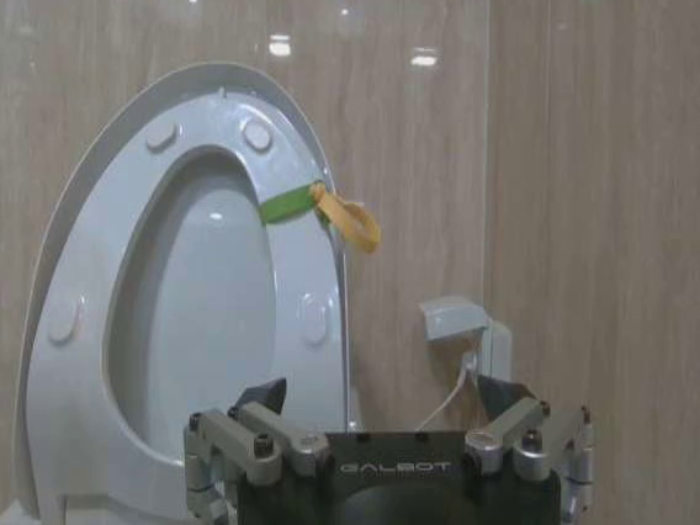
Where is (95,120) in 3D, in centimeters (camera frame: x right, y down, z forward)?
(-51.3, -21.6, 81.7)

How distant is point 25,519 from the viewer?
1.467 feet

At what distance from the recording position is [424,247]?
0.806 metres

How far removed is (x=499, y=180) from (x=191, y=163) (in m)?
0.582

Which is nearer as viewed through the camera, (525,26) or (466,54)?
(525,26)

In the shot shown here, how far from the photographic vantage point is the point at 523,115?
70.7 cm

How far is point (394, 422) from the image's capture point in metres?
0.791

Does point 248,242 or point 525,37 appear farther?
point 525,37

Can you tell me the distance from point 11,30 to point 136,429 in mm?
719

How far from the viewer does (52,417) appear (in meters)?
0.447

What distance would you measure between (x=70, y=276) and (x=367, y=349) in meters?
0.498

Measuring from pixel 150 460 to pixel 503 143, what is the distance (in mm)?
724

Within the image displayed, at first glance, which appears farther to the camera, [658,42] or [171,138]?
[171,138]

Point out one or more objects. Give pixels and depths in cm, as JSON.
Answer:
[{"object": "lid", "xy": [205, 298], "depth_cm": 54.8}]

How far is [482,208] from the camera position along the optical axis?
0.812 metres

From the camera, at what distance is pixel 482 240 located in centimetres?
80.8

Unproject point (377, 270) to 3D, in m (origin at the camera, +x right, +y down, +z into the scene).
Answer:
(0.058, 0.012, 0.805)

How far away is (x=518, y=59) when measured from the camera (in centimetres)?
73.1
